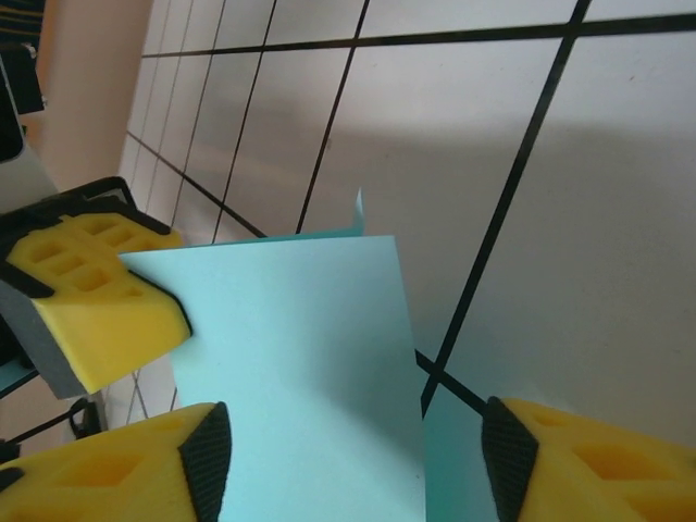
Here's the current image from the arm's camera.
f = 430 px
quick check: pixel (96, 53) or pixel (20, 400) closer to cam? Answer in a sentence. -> In this photo, of pixel (96, 53) and pixel (20, 400), the one closer to the camera is pixel (96, 53).
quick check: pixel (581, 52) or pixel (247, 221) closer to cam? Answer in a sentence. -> In this photo, of pixel (581, 52) and pixel (247, 221), the one closer to the camera is pixel (581, 52).
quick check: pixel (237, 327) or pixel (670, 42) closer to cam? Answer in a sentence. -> In this photo, of pixel (237, 327) and pixel (670, 42), the one closer to the camera is pixel (670, 42).
